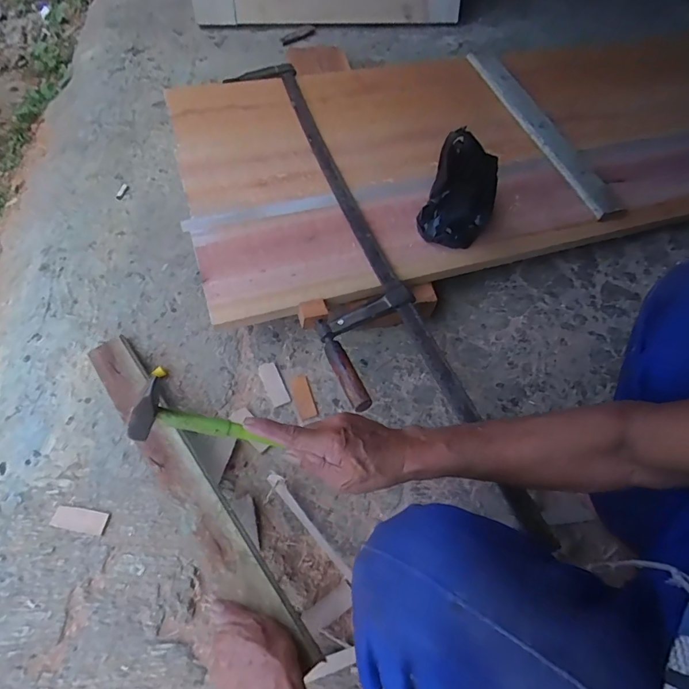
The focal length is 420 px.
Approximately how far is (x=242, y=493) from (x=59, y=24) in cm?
175.4

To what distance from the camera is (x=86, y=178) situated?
924 millimetres

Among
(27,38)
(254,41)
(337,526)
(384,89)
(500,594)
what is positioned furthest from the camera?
(27,38)

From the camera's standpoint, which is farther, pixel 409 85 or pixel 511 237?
pixel 409 85

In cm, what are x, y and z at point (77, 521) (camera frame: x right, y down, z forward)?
(-37.9, 25.1, 60.0)

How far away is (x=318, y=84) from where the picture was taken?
3.232 feet

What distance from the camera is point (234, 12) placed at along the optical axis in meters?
1.194

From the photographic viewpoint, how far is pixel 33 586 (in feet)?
1.844

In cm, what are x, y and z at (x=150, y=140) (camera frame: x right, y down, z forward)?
(-45.6, -48.1, 99.5)

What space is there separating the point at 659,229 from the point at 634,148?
20.6 centimetres

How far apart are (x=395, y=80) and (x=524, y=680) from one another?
1081mm

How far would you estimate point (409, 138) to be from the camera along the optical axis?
901 millimetres

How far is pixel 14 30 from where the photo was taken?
143.0cm

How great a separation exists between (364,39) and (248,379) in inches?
42.94

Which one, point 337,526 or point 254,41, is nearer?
point 337,526

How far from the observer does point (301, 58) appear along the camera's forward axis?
110.9 centimetres

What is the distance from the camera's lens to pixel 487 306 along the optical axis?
0.814 m

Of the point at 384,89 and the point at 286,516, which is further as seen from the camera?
the point at 384,89

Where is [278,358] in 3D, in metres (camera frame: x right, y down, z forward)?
(-0.117, 0.024, 0.744)

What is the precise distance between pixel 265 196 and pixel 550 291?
0.586 metres

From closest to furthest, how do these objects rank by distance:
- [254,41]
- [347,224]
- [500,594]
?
[500,594], [347,224], [254,41]

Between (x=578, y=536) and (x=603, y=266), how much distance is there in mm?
542

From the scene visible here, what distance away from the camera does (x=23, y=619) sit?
0.544m
